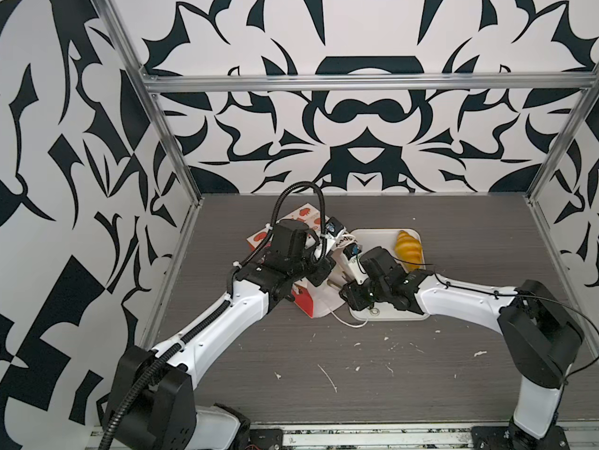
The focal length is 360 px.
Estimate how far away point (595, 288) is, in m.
0.963
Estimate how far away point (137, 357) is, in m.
0.430
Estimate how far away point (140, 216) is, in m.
0.967
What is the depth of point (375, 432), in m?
0.781
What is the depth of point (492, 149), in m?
1.141
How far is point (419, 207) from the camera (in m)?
1.267
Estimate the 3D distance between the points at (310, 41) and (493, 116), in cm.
55.7
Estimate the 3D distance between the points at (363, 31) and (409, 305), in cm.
66.1
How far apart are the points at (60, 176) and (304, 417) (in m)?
0.708
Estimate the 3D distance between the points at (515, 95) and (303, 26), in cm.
60.6
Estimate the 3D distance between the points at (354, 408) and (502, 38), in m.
0.952
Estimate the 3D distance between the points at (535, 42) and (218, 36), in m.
0.787
